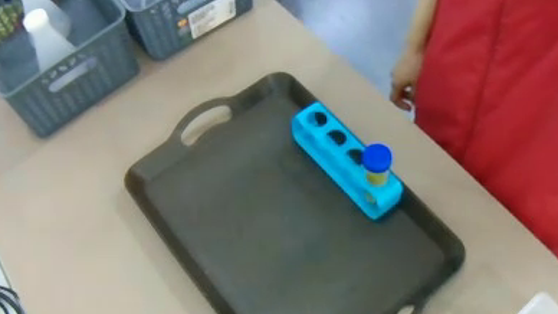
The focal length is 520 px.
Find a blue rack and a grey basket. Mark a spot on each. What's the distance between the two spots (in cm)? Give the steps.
Blue rack: pixel (318, 131), depth ≈ 66.6 cm
Grey basket: pixel (168, 23), depth ≈ 73.1 cm
Offset across the image ≈ 29.7 cm
Depth offset = 73.1 − 66.6 = 6.5 cm
Total distance = √(offset across the image² + depth offset²) = √(29.7² + 6.5²) = 30.4 cm
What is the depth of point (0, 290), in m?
0.73
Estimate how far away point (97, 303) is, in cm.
61.5
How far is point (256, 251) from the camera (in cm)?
65.0
